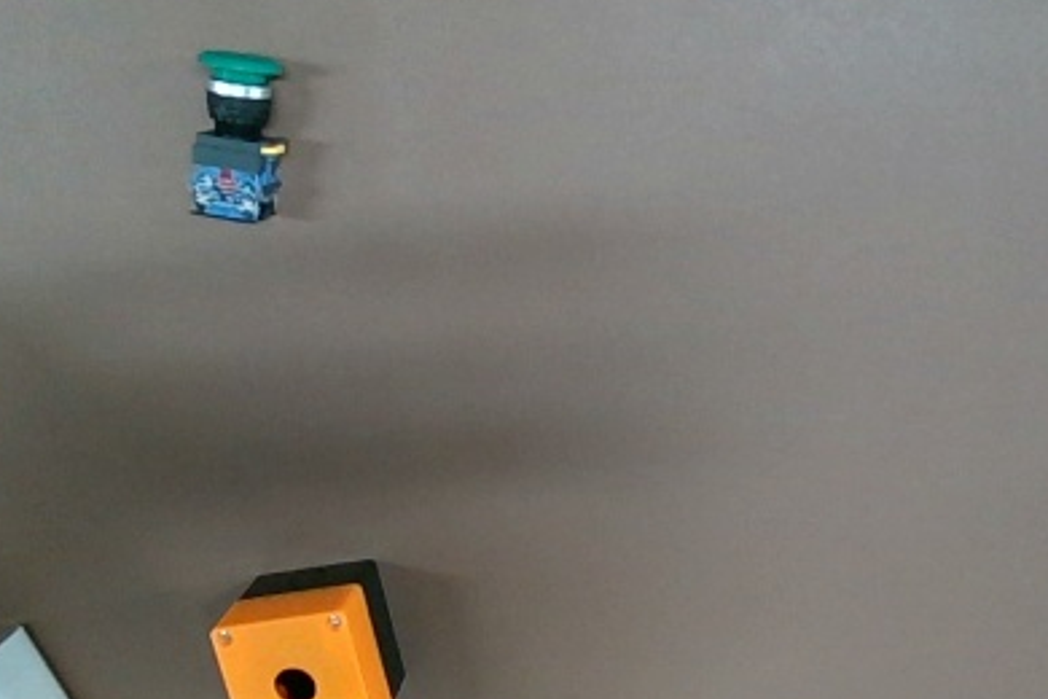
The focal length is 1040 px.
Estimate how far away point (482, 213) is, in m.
0.532
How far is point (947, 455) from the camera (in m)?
0.565
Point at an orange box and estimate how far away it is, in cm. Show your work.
Position in the image: (310, 660)
Opposite edges: (223, 675), (395, 646)
Apparent size = √((395 - 223)² + (675 - 646)²) = 174 px
True size ≈ 9.0 cm
Distance from the camera = focal length · true size / apparent size = 1040 · 9.0 / 174 = 53.8 cm
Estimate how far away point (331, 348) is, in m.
0.552
